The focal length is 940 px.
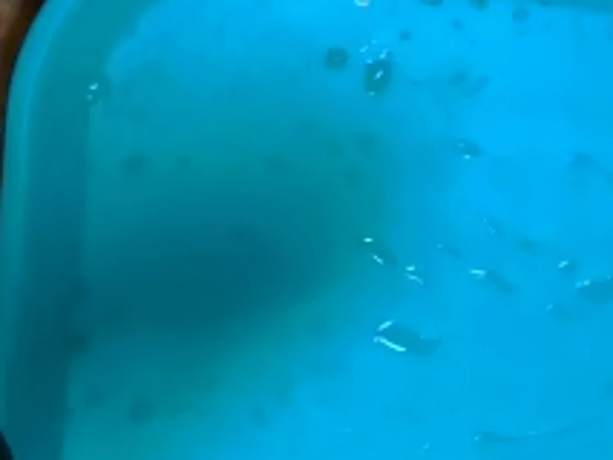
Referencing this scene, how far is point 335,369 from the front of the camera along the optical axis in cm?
22.0

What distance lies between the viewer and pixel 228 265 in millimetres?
209

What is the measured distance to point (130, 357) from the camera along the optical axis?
21.0 centimetres

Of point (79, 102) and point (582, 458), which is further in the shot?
point (582, 458)

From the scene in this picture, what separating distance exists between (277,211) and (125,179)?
1.27 inches

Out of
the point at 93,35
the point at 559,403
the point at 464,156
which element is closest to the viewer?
the point at 93,35

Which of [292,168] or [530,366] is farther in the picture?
[530,366]

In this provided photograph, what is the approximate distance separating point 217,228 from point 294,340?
0.104ft

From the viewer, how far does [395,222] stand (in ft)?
0.702

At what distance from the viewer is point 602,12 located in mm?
210

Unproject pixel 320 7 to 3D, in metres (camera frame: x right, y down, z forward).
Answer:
(0.003, -0.047, 0.198)

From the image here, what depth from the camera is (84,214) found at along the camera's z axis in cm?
20.0

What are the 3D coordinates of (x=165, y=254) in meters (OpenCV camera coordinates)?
(-0.029, 0.005, 0.206)

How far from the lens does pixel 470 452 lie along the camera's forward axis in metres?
0.234

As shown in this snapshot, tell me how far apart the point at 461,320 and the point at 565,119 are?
2.13 inches

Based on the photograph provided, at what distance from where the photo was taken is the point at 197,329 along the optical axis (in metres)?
0.212

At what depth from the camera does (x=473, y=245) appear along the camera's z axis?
0.219 m

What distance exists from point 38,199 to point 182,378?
50 millimetres

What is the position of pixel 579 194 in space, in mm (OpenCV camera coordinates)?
(67, -8, 221)

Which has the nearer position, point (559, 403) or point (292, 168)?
point (292, 168)

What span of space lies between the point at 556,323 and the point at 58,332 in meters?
0.114

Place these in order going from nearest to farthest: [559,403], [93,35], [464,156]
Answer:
[93,35] < [464,156] < [559,403]

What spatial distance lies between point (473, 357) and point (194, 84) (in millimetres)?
93
